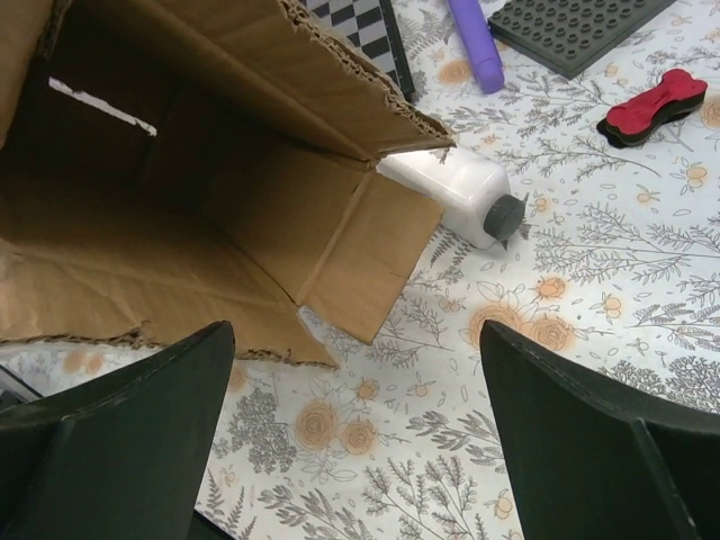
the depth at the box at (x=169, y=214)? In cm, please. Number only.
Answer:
30.7
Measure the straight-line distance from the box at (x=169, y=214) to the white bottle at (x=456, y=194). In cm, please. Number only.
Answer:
21.3
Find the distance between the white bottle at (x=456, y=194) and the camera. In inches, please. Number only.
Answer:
13.6
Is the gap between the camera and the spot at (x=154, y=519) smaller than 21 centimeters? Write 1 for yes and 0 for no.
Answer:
1
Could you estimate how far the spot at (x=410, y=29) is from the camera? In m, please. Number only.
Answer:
0.573
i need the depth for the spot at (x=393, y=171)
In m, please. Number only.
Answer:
0.396
